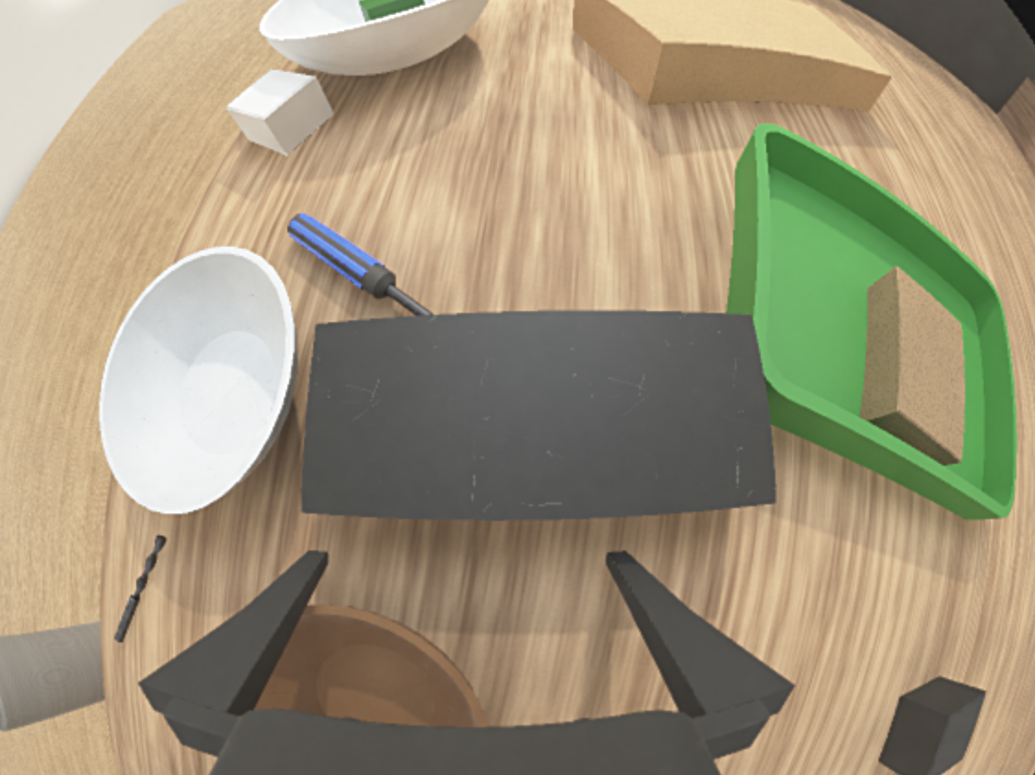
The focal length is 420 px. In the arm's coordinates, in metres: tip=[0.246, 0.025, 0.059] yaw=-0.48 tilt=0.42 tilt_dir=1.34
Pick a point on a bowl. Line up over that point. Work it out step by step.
Bowl: at (199, 380)
Where the gripper would land: (472, 555)
Error right in the picture: about -0.126 m
Error up in the picture: about 0.069 m
Picture right, in the arm's axes = (cos(yaw), sin(yaw)) = (cos(-0.48), sin(-0.48)) = (0.887, -0.462)
Picture up, in the arm's axes = (-sin(yaw), cos(yaw)) = (0.462, 0.887)
Move = error right * picture right + error up * picture up = -0.126 * (0.887, -0.462) + 0.069 * (0.462, 0.887) = (-0.080, 0.119) m
Goal = tip + move = (0.246, 0.025) + (-0.080, 0.119) = (0.166, 0.144) m
Distance to move = sqrt((-0.080)^2 + 0.119^2) = 0.143 m
Lined up before the move (within 0.02 m)? 0.143 >= 0.02, so no
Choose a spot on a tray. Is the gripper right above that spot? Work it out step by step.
Tray: at (829, 317)
Where the gripper would land: (472, 555)
Error right in the picture: about 0.167 m
Error up in the picture: about 0.091 m
Picture right, in the arm's axes = (cos(yaw), sin(yaw)) = (cos(-0.48), sin(-0.48)) = (0.887, -0.462)
Picture up, in the arm's axes = (-sin(yaw), cos(yaw)) = (0.462, 0.887)
Move = error right * picture right + error up * picture up = 0.167 * (0.887, -0.462) + 0.091 * (0.462, 0.887) = (0.190, 0.004) m
Goal = tip + move = (0.246, 0.025) + (0.190, 0.004) = (0.436, 0.029) m
Distance to move = sqrt(0.190^2 + 0.004^2) = 0.190 m
Lined up (within 0.02 m)? 0.190 >= 0.02, so no
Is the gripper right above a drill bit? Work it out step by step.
Drill bit: at (139, 589)
Where the gripper would land: (472, 555)
Error right in the picture: about -0.163 m
Error up in the picture: about -0.036 m
Picture right, in the arm's axes = (cos(yaw), sin(yaw)) = (cos(-0.48), sin(-0.48)) = (0.887, -0.462)
Picture up, in the arm's axes = (-sin(yaw), cos(yaw)) = (0.462, 0.887)
Move = error right * picture right + error up * picture up = -0.163 * (0.887, -0.462) + (-0.036) * (0.462, 0.887) = (-0.161, 0.043) m
Goal = tip + move = (0.246, 0.025) + (-0.161, 0.043) = (0.085, 0.068) m
Distance to move = sqrt((-0.161)^2 + 0.043^2) = 0.167 m
Lined up (within 0.02 m)? 0.167 >= 0.02, so no
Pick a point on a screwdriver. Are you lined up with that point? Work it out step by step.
Screwdriver: at (350, 262)
Where the gripper would land: (472, 555)
Error right in the picture: about -0.048 m
Error up in the picture: about 0.111 m
Picture right, in the arm's axes = (cos(yaw), sin(yaw)) = (cos(-0.48), sin(-0.48)) = (0.887, -0.462)
Picture up, in the arm's axes = (-sin(yaw), cos(yaw)) = (0.462, 0.887)
Move = error right * picture right + error up * picture up = -0.048 * (0.887, -0.462) + 0.111 * (0.462, 0.887) = (0.009, 0.121) m
Goal = tip + move = (0.246, 0.025) + (0.009, 0.121) = (0.255, 0.146) m
Distance to move = sqrt(0.009^2 + 0.121^2) = 0.121 m
Lined up (within 0.02 m)? 0.121 >= 0.02, so no
